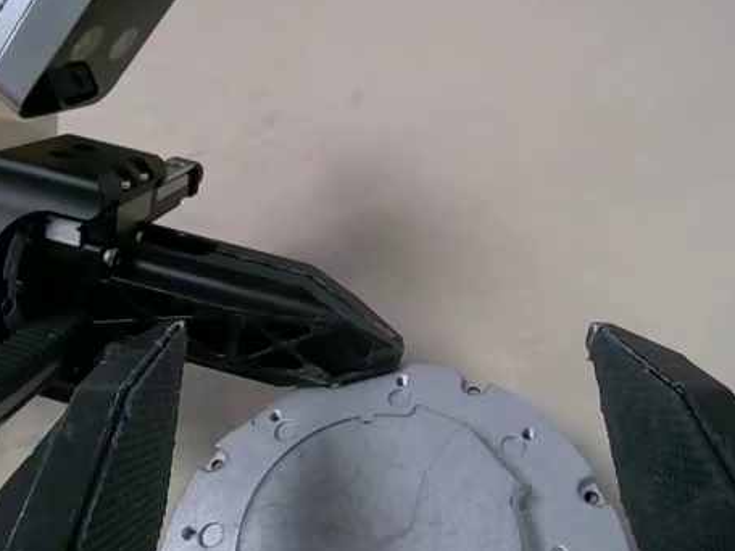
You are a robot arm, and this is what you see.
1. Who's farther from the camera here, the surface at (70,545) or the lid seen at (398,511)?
The lid seen at (398,511)
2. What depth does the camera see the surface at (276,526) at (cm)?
12.5 cm
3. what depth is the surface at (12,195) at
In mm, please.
130 mm
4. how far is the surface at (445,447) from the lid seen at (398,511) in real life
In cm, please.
1.6 cm
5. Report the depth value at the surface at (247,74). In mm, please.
360 mm
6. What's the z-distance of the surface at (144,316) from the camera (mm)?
141 mm
